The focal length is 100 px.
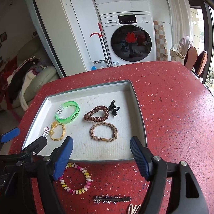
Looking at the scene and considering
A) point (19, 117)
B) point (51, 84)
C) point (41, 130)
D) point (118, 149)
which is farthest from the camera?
point (19, 117)

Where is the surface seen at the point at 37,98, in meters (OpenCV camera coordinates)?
(-0.343, -0.048, 0.416)

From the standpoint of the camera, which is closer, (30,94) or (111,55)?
(30,94)

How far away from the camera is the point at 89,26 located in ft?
2.991

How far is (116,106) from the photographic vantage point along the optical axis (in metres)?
0.261

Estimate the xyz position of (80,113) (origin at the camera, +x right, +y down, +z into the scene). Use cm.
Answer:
(-7.3, 1.6, 26.9)

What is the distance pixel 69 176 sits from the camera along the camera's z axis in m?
0.157

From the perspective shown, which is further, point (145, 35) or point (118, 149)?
point (145, 35)

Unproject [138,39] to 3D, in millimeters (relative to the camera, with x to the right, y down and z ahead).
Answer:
(376, -794, 964)

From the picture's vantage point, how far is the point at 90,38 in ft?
3.374

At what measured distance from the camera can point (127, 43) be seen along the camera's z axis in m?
1.021

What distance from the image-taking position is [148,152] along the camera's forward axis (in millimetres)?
78

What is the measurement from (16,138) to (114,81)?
1.443ft

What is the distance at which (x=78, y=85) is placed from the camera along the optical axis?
386 millimetres

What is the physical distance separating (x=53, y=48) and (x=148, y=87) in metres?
1.041

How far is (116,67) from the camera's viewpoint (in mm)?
431

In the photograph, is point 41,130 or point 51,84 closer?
point 41,130

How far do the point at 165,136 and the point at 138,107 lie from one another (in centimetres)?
8.5

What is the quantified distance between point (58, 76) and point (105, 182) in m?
1.289

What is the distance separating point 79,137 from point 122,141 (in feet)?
0.317

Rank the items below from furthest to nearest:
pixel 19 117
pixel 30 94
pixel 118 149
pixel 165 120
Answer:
pixel 19 117 → pixel 30 94 → pixel 165 120 → pixel 118 149

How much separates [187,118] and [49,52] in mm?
1245

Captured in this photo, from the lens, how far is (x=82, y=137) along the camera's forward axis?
0.214 m
